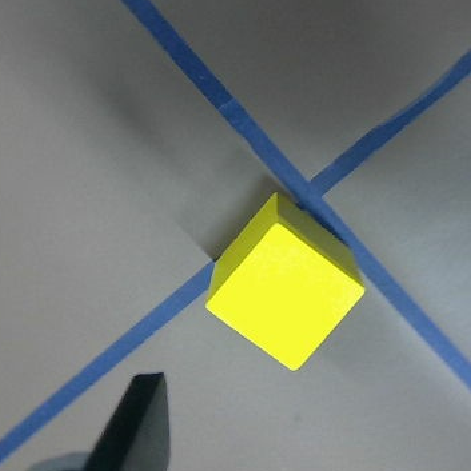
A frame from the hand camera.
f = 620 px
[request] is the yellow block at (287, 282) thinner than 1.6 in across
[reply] No
